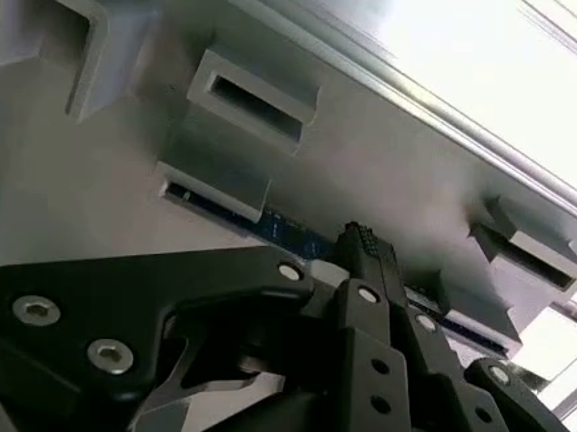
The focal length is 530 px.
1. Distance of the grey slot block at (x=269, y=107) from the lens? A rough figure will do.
Roughly 16 cm
